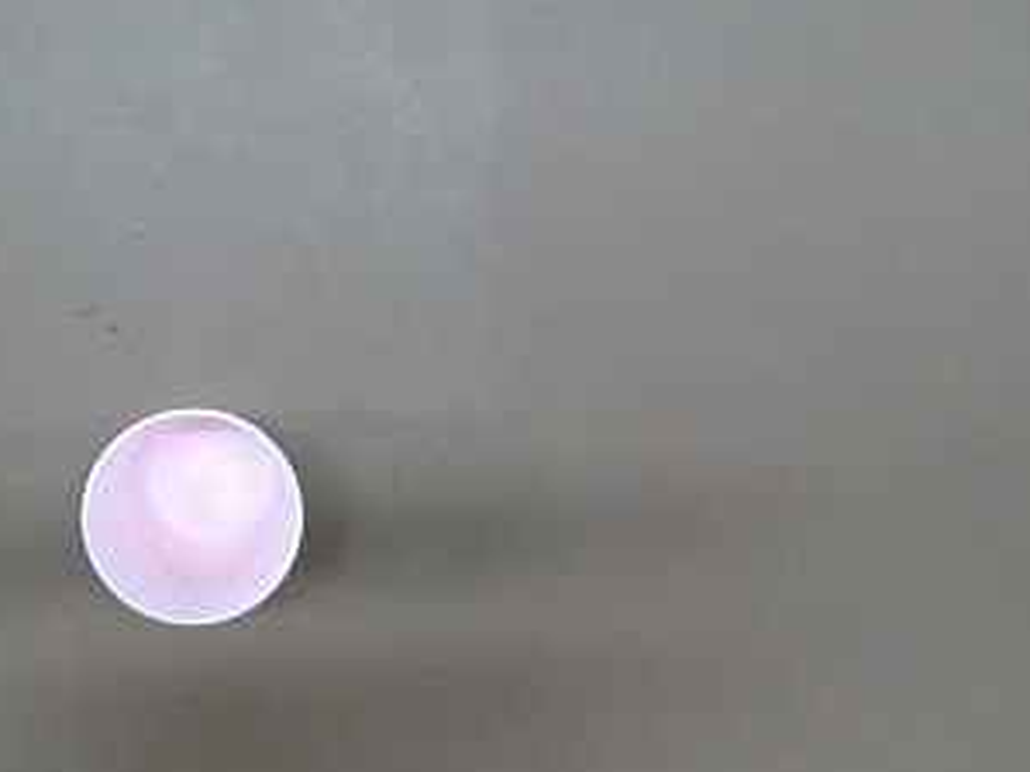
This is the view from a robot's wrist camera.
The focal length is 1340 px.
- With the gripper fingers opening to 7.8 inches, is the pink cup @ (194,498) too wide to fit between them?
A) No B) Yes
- A) No
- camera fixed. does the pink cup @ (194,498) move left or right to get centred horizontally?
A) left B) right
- B) right
